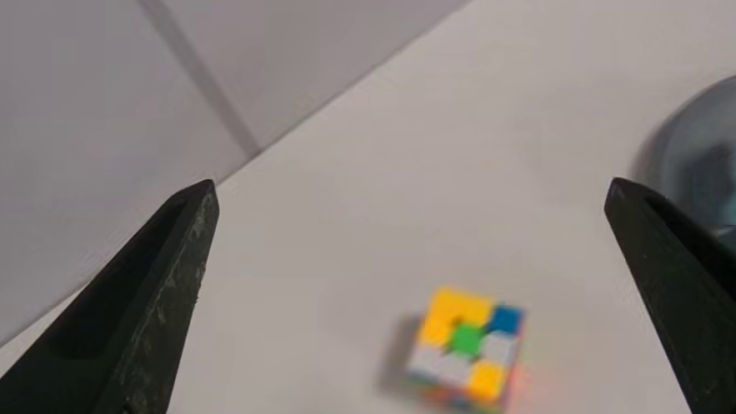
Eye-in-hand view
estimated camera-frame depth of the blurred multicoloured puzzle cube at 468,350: 316 mm
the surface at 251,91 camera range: 467 mm
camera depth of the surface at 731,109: 390 mm
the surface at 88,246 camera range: 473 mm
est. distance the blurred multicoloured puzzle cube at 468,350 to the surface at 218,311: 217 mm
